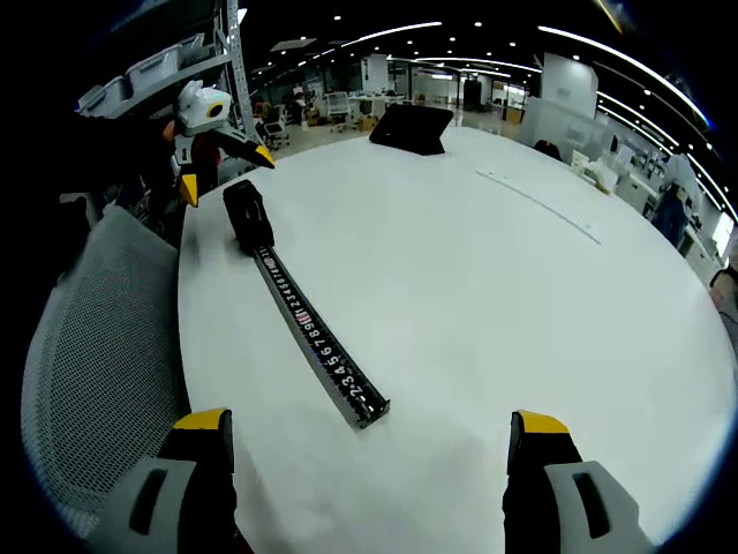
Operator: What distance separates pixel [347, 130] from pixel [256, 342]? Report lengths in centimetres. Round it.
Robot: 422
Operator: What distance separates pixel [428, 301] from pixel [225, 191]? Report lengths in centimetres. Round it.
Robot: 29
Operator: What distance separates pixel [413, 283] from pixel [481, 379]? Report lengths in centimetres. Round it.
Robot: 11
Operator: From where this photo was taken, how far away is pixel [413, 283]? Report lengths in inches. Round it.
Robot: 9
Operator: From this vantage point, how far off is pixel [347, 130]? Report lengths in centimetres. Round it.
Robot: 340
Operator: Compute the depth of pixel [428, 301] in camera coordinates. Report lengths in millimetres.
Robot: 222
